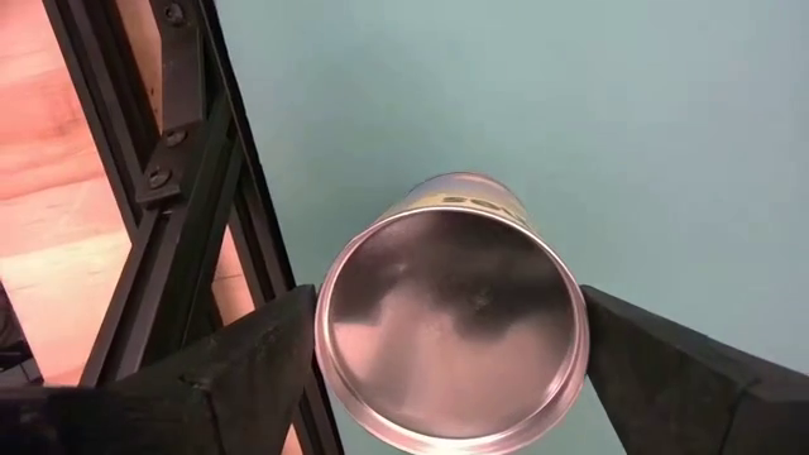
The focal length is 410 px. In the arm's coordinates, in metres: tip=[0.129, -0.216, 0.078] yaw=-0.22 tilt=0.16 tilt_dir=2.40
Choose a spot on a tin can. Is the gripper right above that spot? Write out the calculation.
Tin can: at (449, 331)
Where the gripper would land: (446, 302)
Error right in the image ≈ 0.002 m
Error up in the image ≈ -0.007 m
Image right, in the arm's axes = (cos(yaw), sin(yaw)) = (cos(-0.22), sin(-0.22)) = (0.976, -0.218)
Image up, in the arm's axes = (-sin(yaw), cos(yaw)) = (0.218, 0.976)
Move = error right × image right + error up × image up = 0.002 × (0.976, -0.218) + (-0.007) × (0.218, 0.976) = (0.000, -0.007) m
Goal = tip + move = (0.129, -0.216) + (0.000, -0.007) = (0.129, -0.223) m
Length of the move = √(0.000² + (-0.007)²) = 0.007 m
Lined up (within 0.02 m)? 0.007 < 0.02, so yes
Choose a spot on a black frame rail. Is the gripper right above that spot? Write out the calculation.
Black frame rail: at (191, 190)
Where the gripper would land: (446, 302)
Error right in the image ≈ -0.090 m
Error up in the image ≈ 0.024 m
Image right, in the arm's axes = (cos(yaw), sin(yaw)) = (cos(-0.22), sin(-0.22)) = (0.976, -0.218)
Image up, in the arm's axes = (-sin(yaw), cos(yaw)) = (0.218, 0.976)
Move = error right × image right + error up × image up = -0.090 × (0.976, -0.218) + 0.024 × (0.218, 0.976) = (-0.083, 0.043) m
Goal = tip + move = (0.129, -0.216) + (-0.083, 0.043) = (0.046, -0.173) m
Length of the move = √((-0.083)² + 0.043²) = 0.093 m
Lined up (within 0.02 m)? 0.093 ≥ 0.02, so no
